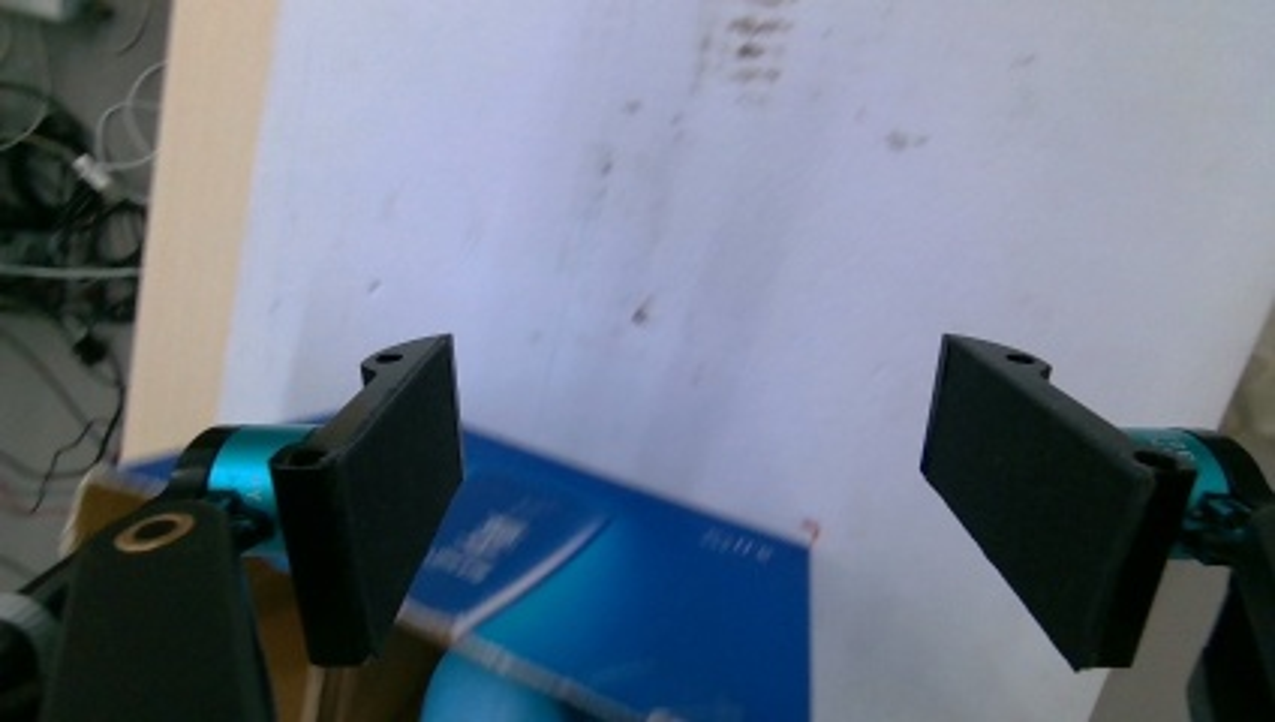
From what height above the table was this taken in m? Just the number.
0.323
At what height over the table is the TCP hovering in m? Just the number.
0.212
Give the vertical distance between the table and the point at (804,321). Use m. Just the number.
0.000
